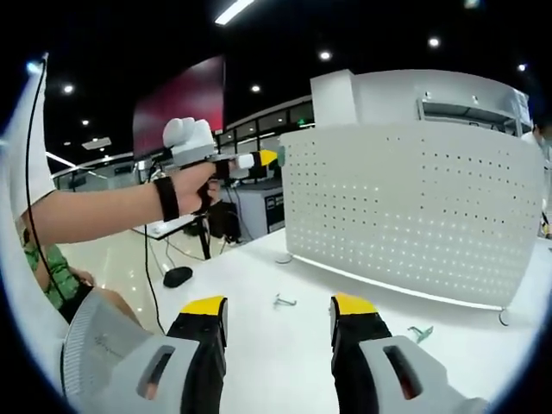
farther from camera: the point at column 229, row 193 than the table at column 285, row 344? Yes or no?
yes
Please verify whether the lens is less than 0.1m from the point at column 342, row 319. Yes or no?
yes
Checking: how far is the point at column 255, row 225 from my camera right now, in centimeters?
254.5
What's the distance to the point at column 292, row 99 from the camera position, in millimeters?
3558
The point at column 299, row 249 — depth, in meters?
0.542
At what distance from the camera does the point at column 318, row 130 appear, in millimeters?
399
